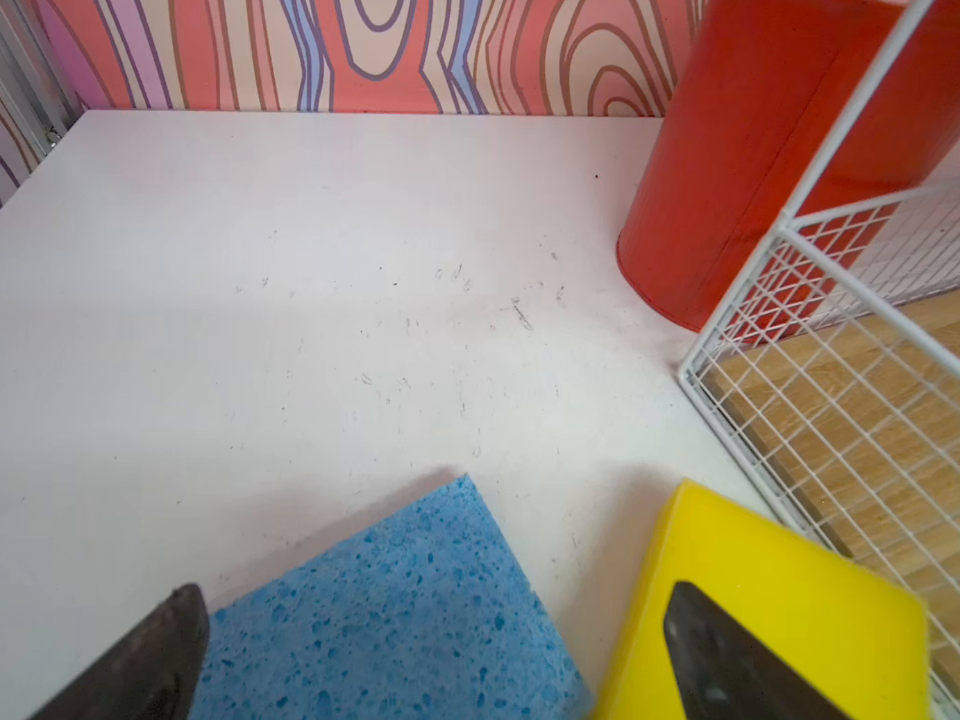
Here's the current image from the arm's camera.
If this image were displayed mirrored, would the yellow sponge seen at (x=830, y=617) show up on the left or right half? Left.
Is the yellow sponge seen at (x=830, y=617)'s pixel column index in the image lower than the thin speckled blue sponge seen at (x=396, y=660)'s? No.
